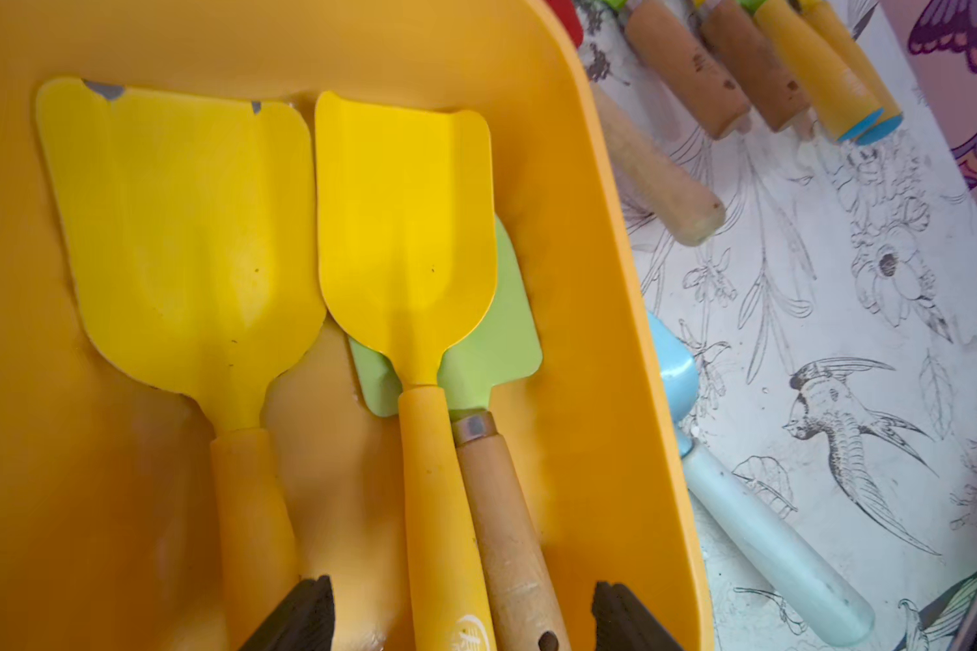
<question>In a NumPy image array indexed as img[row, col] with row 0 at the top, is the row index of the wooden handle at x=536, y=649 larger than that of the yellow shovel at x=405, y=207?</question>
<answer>Yes.</answer>
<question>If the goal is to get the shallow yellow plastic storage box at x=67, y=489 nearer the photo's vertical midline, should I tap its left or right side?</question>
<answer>Left.</answer>
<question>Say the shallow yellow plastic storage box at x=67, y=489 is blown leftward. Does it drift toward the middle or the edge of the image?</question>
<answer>The edge.</answer>
